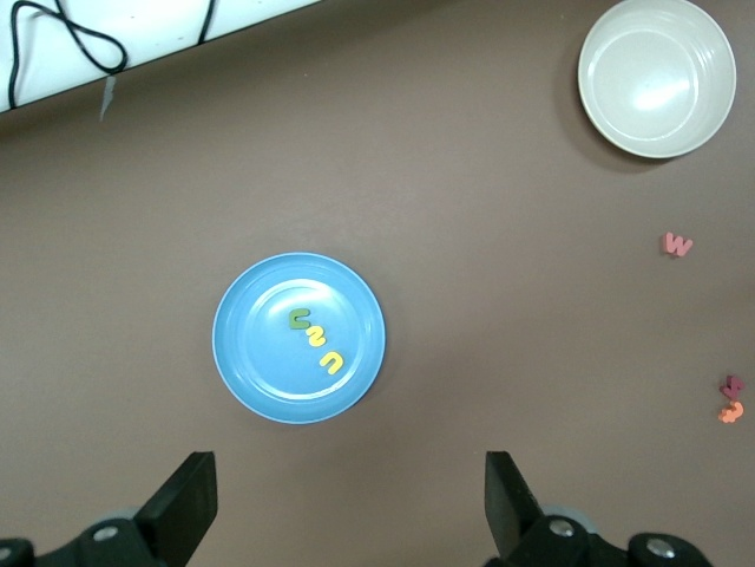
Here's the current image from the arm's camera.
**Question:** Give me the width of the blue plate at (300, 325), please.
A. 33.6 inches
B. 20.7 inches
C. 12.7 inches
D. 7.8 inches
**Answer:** D

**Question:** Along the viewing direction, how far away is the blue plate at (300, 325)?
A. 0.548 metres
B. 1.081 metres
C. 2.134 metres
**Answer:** A

